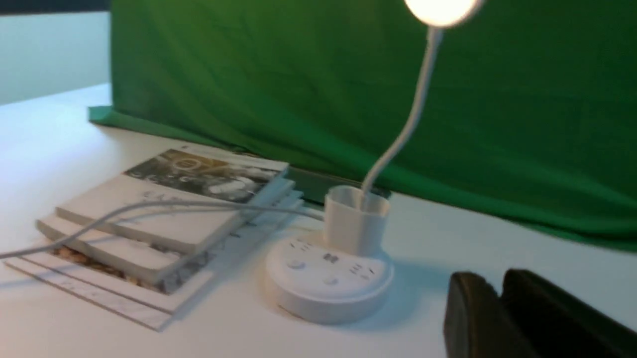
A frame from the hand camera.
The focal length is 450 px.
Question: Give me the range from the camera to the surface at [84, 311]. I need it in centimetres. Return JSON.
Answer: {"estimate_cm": 41.1}

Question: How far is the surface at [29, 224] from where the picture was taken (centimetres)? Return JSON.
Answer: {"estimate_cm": 52.5}

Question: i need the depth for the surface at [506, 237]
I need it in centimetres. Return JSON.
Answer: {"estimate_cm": 60.1}

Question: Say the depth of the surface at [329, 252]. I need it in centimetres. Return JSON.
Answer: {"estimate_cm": 47.6}

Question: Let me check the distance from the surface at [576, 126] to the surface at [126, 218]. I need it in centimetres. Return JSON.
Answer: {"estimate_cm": 56.0}

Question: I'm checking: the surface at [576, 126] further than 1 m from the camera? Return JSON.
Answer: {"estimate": false}

